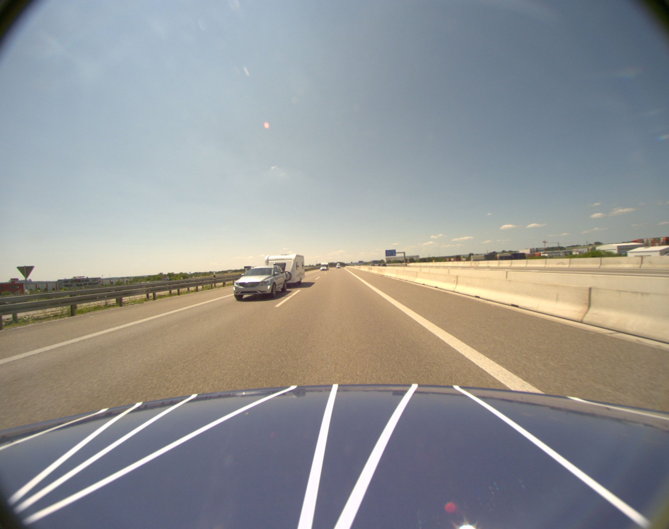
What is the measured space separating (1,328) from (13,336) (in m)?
1.44

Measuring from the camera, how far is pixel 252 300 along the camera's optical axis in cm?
1203

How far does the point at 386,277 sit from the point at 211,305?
61.1 ft

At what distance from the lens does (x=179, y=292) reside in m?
15.3

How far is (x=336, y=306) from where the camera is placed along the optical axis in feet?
30.2

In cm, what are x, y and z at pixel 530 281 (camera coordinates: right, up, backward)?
(811, -59, -979)

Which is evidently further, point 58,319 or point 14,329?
point 58,319

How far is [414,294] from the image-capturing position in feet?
39.4

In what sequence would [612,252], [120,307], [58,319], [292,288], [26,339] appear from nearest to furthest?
[26,339] < [58,319] < [120,307] < [292,288] < [612,252]

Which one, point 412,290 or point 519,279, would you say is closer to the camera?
point 519,279

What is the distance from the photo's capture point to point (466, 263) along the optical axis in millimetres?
56738

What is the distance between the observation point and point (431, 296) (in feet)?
36.0

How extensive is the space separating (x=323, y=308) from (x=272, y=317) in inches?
82.4

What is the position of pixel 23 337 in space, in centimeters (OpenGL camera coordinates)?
(-860, -194, -648)

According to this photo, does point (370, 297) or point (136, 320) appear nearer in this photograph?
point (136, 320)

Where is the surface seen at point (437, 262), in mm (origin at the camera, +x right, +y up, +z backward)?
(33647, 1640, -78082)

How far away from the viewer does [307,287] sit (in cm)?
1784

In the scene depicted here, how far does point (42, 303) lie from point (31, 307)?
140 centimetres

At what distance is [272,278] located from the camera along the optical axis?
1213 centimetres

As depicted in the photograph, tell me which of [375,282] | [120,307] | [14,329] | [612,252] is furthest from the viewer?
[612,252]

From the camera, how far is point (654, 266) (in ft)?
69.7

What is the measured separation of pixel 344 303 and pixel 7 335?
415 inches

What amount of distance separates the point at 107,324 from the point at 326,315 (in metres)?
7.19
